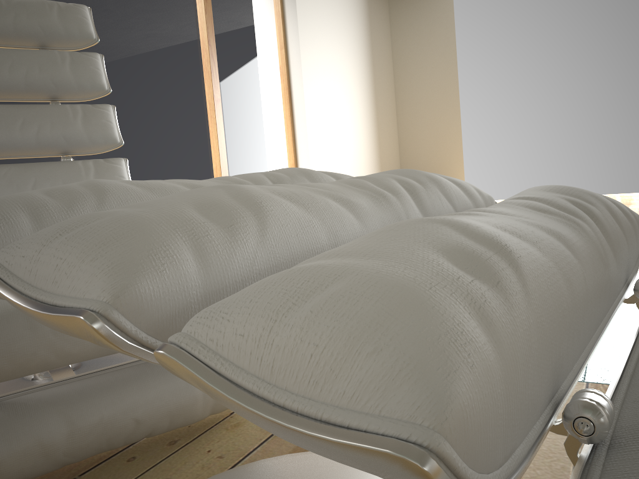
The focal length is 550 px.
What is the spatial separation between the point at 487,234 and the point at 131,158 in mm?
3114

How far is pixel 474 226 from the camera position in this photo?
29 cm

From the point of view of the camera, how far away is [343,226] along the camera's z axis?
1.36 feet

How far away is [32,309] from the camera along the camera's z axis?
27 centimetres

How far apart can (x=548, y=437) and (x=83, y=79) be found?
4.47 feet

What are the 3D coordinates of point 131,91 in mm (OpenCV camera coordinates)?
(-1073, -753, 3165)

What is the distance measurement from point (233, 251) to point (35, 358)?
0.58 m

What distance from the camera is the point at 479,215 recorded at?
0.34 m

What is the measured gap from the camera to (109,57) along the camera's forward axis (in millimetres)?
3034

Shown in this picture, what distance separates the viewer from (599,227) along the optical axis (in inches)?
17.4

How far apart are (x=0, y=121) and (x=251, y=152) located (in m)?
2.87

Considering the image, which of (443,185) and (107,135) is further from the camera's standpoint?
(107,135)

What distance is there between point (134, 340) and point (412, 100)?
248 inches

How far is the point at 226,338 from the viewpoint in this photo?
0.21 meters

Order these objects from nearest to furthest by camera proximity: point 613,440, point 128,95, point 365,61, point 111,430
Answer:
point 613,440 → point 111,430 → point 128,95 → point 365,61

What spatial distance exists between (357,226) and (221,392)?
25 centimetres

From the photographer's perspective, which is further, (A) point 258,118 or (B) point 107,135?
(A) point 258,118

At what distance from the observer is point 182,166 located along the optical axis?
3506 millimetres

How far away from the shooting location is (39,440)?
784mm

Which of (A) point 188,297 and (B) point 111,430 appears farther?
(B) point 111,430

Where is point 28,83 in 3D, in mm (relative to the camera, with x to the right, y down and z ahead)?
(-738, -353, 1403)

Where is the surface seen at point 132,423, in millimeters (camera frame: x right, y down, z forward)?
(-292, 313, 865)

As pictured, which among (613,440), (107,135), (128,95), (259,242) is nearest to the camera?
(613,440)
